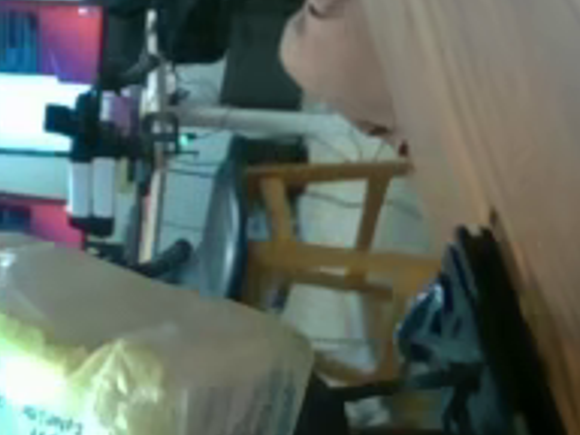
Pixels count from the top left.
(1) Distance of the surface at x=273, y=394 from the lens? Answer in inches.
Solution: About 3.7 in
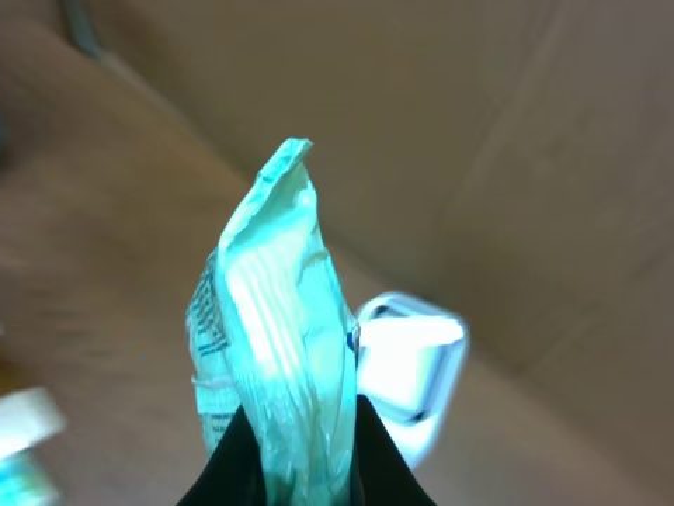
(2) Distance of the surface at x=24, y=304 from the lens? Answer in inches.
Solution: About 16.9 in
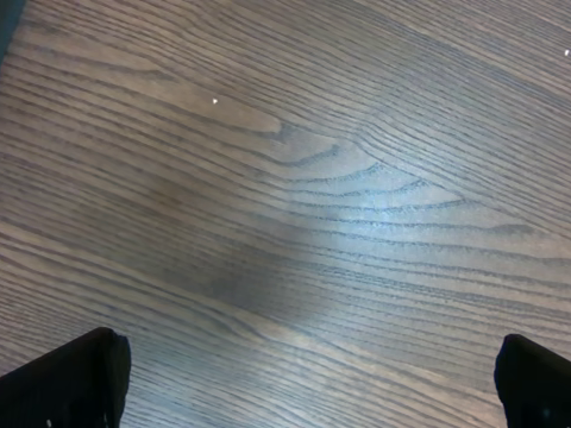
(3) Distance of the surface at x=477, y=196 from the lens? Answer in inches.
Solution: About 10.0 in
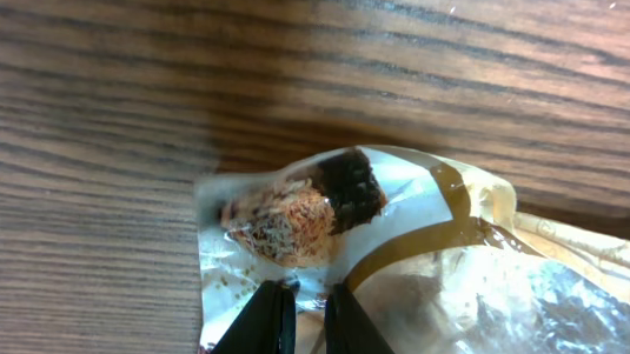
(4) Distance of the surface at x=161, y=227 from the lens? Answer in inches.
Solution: About 4.0 in
